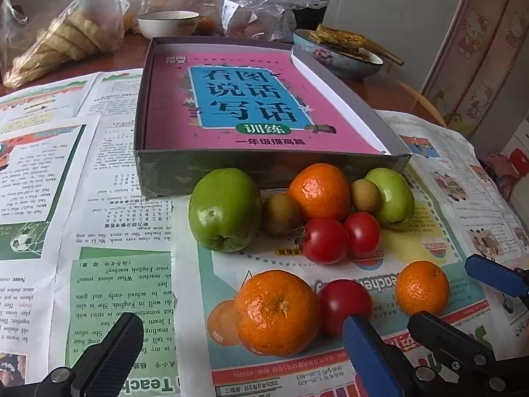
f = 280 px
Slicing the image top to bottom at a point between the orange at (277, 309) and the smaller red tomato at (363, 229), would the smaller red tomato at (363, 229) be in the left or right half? Right
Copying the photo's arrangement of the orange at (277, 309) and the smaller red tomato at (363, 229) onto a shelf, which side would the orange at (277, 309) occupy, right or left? Left
